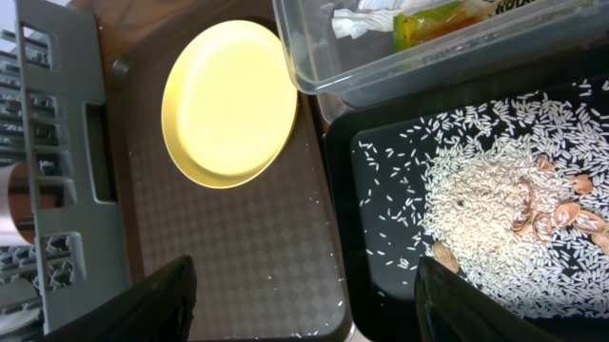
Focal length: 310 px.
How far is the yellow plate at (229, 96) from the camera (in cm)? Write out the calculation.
True size ~ 18.3 cm
Edges: (229, 22), (229, 186)
Apparent size = 186 - 22 = 164 px
Distance = focal length * true size / apparent size = 310 * 18.3 / 164 = 34.6 cm
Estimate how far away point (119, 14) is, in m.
0.464
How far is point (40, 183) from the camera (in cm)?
36.9
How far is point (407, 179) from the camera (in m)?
0.269
